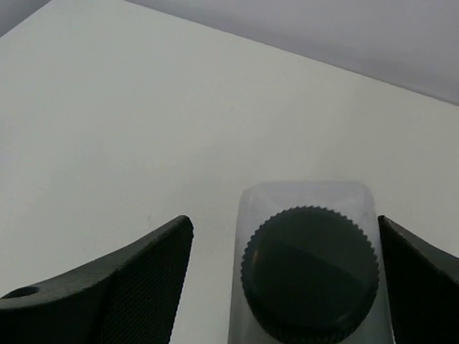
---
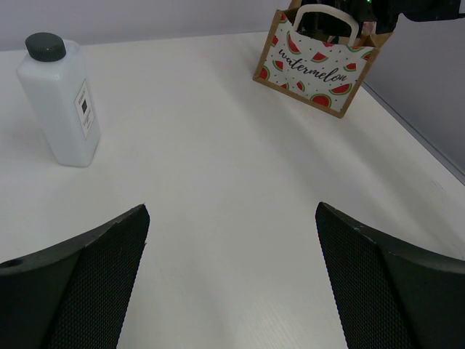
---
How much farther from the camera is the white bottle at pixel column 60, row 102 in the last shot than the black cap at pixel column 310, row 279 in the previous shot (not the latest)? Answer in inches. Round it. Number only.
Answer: 8
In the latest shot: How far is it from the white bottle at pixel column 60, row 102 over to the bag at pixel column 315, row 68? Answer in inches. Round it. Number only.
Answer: 17
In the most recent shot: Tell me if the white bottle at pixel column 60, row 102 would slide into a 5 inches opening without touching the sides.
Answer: Yes
